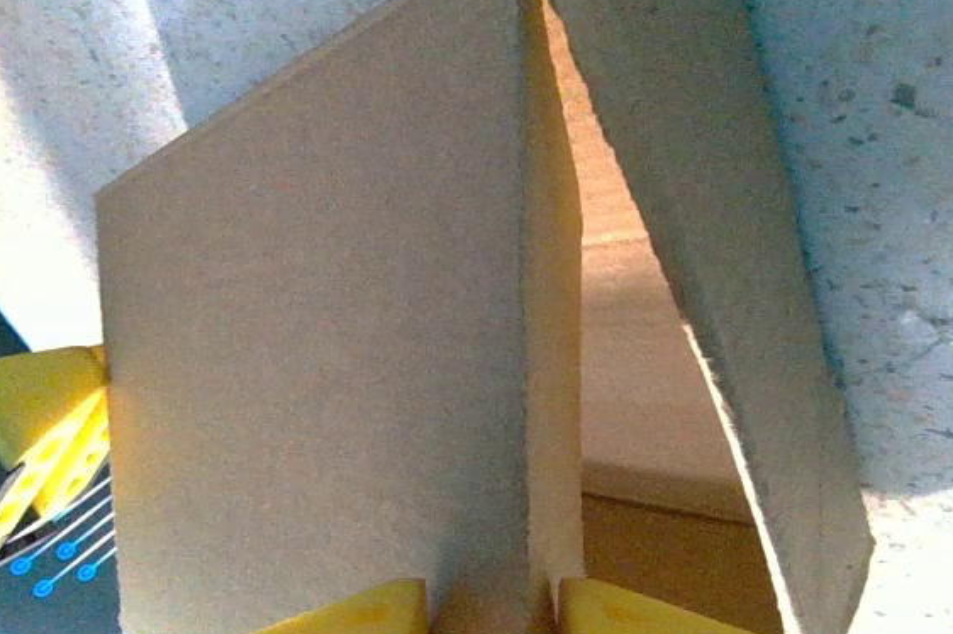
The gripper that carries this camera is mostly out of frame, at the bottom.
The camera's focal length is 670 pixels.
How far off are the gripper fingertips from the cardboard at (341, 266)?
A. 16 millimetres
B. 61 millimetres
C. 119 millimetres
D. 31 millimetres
B.
